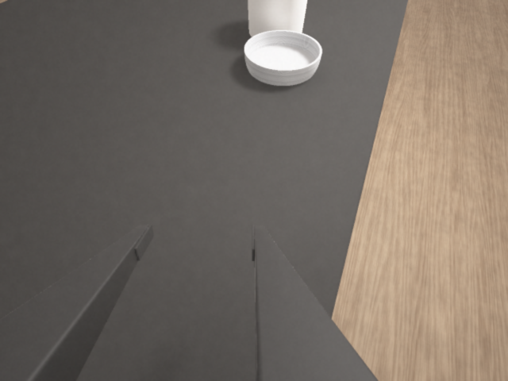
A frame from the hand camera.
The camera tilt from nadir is 33 degrees.
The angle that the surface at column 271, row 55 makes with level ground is 0 degrees.
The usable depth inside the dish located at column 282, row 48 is 0.7 inches.
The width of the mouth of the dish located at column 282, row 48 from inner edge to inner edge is 3.6 inches.
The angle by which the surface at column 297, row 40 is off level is 85 degrees.
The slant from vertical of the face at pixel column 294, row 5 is 1 degree.
